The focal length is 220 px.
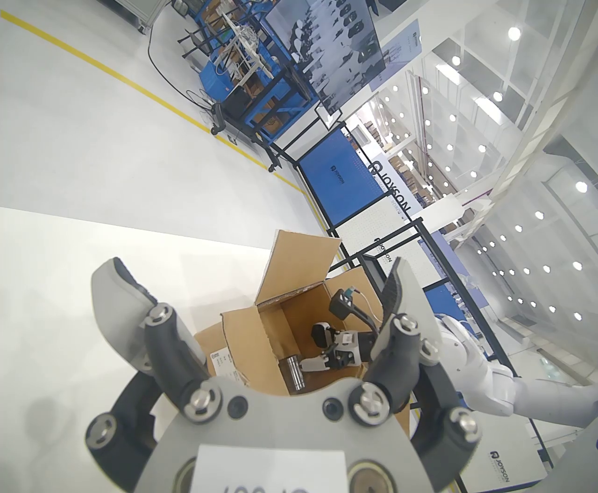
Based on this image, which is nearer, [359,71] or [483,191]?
[359,71]

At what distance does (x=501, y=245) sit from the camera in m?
5.480

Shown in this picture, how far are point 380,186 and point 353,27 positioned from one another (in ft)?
6.099

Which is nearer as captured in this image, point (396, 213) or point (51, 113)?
point (51, 113)

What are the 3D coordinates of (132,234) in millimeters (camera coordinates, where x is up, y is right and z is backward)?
(31, -286, -408)

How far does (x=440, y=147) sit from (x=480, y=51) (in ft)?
7.902

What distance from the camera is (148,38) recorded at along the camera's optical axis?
2275mm

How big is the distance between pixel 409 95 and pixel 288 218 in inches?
181.38

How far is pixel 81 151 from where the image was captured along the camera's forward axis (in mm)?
1134

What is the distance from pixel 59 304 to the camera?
275 millimetres

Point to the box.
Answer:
[300,262]

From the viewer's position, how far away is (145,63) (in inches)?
78.60

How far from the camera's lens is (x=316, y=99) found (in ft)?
9.498

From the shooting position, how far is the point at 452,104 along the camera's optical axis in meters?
4.497

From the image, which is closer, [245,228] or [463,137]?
[245,228]

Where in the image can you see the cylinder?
[292, 370]

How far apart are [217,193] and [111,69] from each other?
124.4 cm

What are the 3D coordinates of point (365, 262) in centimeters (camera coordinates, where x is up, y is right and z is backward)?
(-6.3, 43.2, -121.5)

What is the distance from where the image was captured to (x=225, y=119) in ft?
8.129
